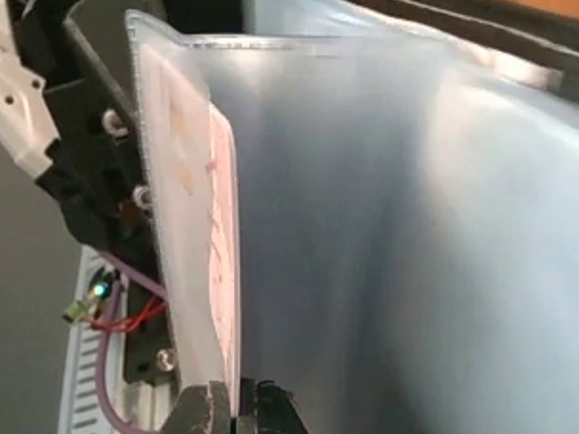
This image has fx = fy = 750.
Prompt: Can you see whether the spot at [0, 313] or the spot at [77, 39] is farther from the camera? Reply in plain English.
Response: The spot at [0, 313], I'd say.

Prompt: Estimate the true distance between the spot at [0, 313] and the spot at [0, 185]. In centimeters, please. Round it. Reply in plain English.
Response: I get 16 cm.

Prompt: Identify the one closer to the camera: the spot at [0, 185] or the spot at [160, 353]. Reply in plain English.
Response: The spot at [160, 353] is closer to the camera.

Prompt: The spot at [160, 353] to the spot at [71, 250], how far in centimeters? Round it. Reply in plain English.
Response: Roughly 16 cm.

